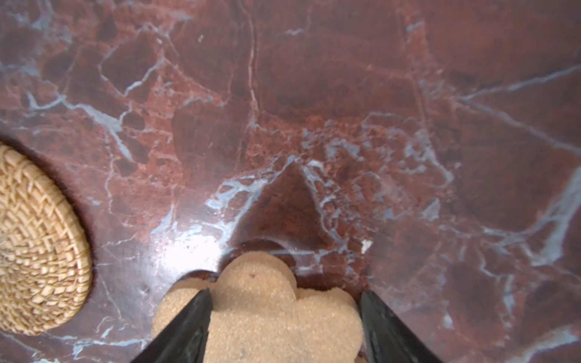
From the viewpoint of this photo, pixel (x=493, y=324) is 4 inches away.
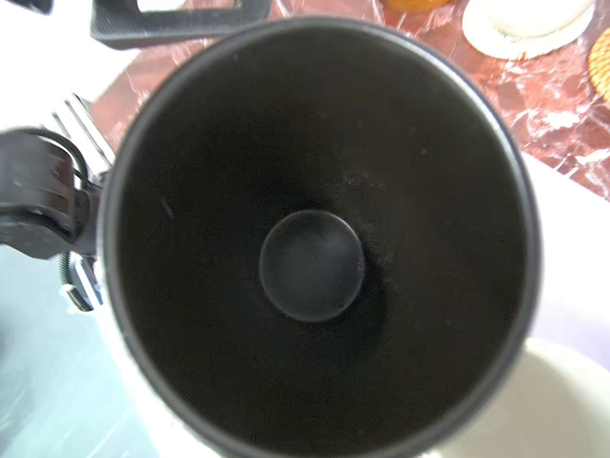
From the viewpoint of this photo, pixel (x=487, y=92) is 10 inches away.
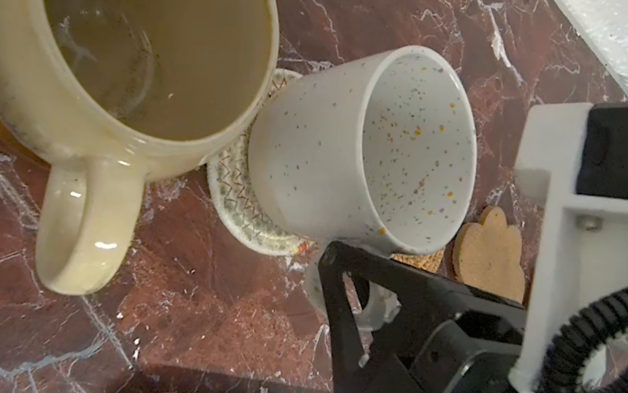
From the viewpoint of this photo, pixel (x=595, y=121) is 6 inches away.
